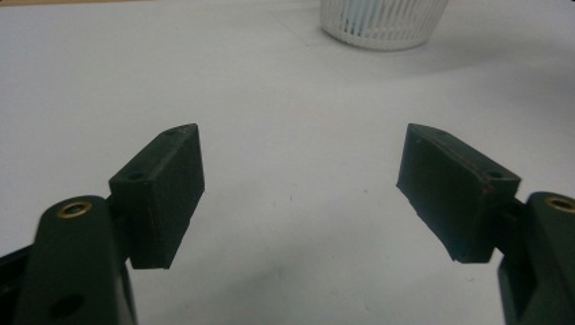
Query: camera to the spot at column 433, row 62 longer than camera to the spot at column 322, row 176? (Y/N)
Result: Y.
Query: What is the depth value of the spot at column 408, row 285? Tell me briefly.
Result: Maybe 12.9 cm.
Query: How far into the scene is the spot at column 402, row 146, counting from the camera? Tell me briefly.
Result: Its depth is about 19.3 cm.
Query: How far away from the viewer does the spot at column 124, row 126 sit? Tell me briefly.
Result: 18.0 cm.
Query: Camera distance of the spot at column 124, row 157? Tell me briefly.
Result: Somewhere near 16.2 cm.
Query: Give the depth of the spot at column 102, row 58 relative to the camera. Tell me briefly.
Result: Looks like 23.0 cm.
